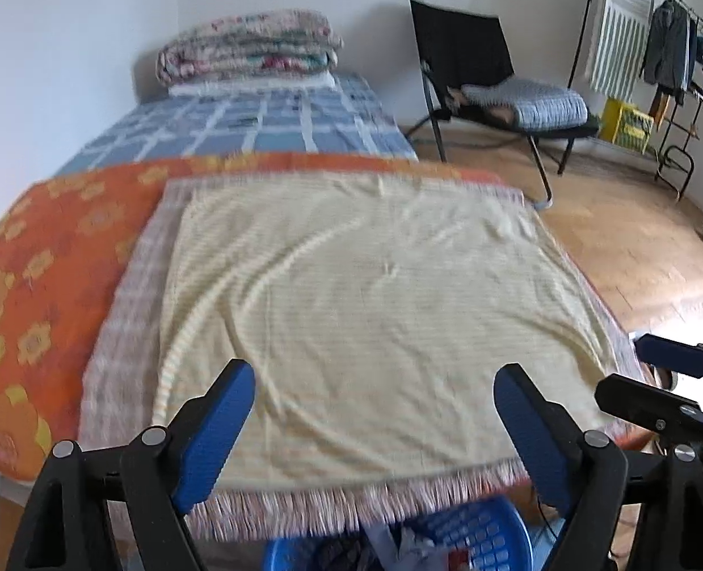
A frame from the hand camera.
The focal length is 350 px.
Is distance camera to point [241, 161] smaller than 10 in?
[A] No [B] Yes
A
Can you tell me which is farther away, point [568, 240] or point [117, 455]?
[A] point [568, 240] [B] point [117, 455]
A
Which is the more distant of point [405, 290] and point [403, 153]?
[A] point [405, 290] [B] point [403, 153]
B
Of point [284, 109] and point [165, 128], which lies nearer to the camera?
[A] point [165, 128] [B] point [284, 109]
A
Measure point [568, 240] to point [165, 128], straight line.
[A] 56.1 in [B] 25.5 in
A
